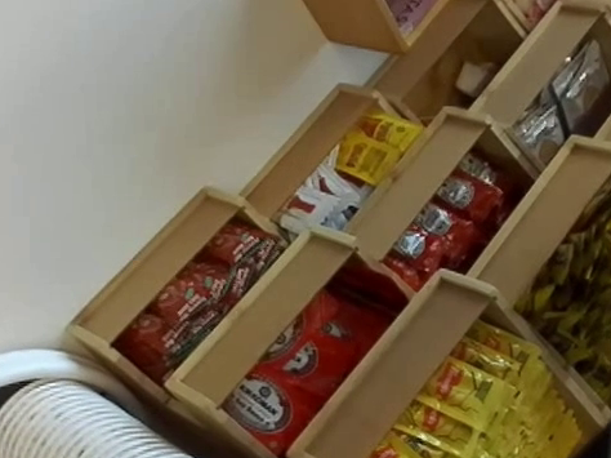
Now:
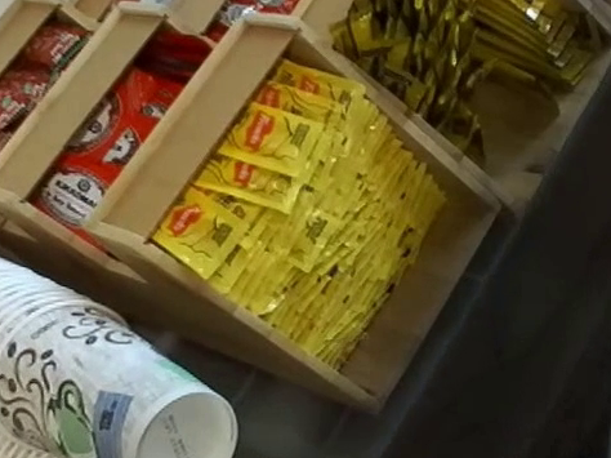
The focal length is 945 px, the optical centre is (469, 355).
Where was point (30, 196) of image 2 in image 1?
[223, 403]
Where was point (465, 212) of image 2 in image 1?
hidden
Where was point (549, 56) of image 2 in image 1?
out of view
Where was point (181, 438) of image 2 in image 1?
out of view
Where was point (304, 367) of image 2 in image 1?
out of view
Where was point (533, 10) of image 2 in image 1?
out of view
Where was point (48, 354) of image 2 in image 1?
out of view
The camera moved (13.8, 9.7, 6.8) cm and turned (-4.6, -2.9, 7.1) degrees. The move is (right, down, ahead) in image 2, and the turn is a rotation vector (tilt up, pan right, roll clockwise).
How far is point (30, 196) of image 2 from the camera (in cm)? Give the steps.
In image 1: (223, 403)
Lens distortion: small
Without the rotation = (223, 403) rotated by (4.6, 2.9, -7.1) degrees = (277, 354)
Parallax in x = 277 - 30 = 247 px
Pixels from centre = 277 - 469 = -192 px
Depth = (focal length * move right - pixels from centre * move ahead) / parallax = (945 * 13.8 - (-192) * 6.8) / 247 = (13041 - (-1305.6)) / 247 = 14346.6 / 247 = 58.1 cm
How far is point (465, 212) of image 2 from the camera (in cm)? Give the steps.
In image 1: hidden, so can't triangulate
Depth by eye ~ 63.1 cm
